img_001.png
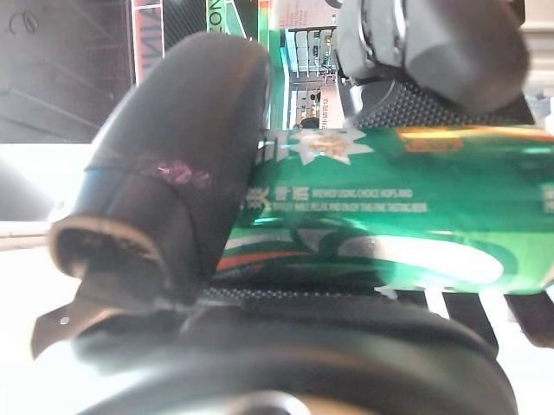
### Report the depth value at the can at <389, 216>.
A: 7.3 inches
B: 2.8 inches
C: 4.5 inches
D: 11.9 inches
B

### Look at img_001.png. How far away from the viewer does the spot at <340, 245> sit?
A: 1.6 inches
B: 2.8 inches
B

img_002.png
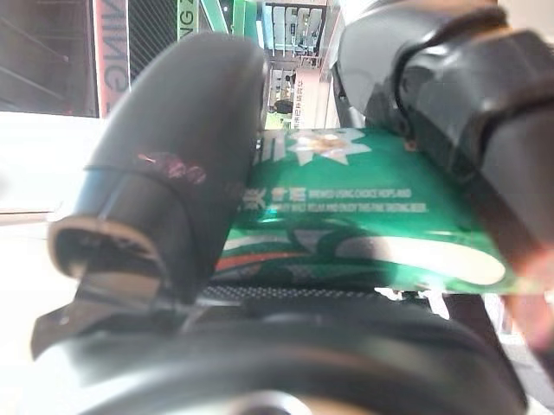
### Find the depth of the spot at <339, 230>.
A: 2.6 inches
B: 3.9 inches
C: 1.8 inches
A

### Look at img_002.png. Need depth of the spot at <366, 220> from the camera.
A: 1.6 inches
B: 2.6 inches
B

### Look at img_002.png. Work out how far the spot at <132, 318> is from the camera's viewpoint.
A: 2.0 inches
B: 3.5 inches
A

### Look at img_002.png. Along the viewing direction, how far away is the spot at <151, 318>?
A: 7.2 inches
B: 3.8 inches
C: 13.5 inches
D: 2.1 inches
D

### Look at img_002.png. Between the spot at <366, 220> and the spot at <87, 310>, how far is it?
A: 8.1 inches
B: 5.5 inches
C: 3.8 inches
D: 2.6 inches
D

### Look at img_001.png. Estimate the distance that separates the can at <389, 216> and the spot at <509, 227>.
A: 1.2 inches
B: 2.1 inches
A

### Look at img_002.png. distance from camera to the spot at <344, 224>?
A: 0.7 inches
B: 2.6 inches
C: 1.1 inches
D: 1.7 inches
B

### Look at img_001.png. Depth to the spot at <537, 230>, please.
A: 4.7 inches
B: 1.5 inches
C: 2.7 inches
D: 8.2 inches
C

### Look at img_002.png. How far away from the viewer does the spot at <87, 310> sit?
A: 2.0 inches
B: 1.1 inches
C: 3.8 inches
A

